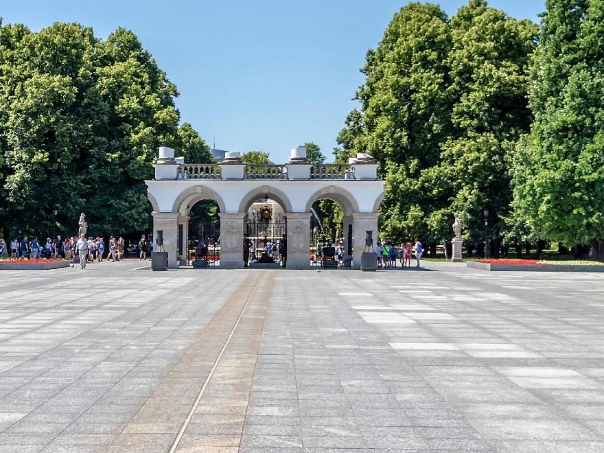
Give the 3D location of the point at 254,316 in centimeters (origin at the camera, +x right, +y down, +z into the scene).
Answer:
(-91, 175, 1567)

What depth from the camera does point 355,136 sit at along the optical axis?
213 feet

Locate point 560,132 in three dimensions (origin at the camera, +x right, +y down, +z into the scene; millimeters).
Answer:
(13827, -5050, 43288)

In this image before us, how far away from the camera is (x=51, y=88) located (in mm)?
53471

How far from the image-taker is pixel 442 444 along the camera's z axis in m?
6.18

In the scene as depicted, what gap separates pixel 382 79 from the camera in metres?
58.9

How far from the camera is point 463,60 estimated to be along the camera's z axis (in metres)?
53.2

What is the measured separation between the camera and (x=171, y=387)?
8331mm

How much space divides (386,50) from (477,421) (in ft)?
189

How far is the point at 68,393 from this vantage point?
8.03 metres

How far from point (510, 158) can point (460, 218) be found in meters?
4.92

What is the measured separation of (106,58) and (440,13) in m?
25.9

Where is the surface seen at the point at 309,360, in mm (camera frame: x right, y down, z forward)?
(91, 1700, 10220)

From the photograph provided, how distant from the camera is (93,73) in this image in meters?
59.8

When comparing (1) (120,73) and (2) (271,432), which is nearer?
(2) (271,432)

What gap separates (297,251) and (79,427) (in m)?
36.2

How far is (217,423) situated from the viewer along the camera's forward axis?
6779 millimetres

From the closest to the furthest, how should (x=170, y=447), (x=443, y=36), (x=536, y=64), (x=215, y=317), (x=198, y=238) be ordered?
1. (x=170, y=447)
2. (x=215, y=317)
3. (x=536, y=64)
4. (x=443, y=36)
5. (x=198, y=238)

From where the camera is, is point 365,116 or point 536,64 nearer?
point 536,64

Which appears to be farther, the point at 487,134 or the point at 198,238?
the point at 198,238

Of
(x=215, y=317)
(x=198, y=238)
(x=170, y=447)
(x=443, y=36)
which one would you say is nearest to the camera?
(x=170, y=447)

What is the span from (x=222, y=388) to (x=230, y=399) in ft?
1.82

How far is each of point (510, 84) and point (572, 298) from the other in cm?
3184
